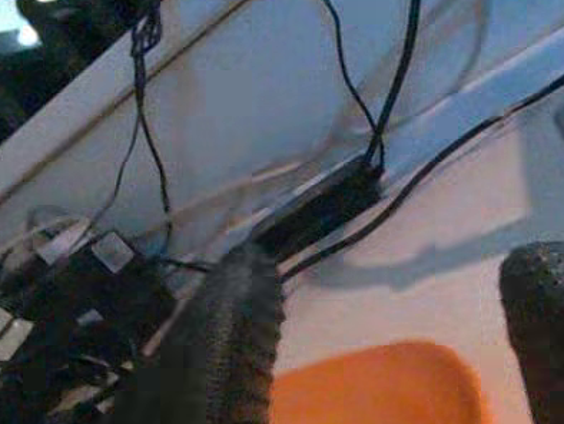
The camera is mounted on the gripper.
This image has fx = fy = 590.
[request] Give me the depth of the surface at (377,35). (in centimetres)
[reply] About 44.4cm from the camera.
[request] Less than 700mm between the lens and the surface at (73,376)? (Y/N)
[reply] Y.
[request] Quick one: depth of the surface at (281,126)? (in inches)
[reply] Close to 20.0in.
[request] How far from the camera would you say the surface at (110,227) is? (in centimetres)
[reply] I'd say 61.6cm.
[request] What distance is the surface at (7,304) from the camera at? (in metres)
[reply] Estimated at 0.554m.
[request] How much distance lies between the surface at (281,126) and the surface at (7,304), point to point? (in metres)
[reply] 0.298m or so.
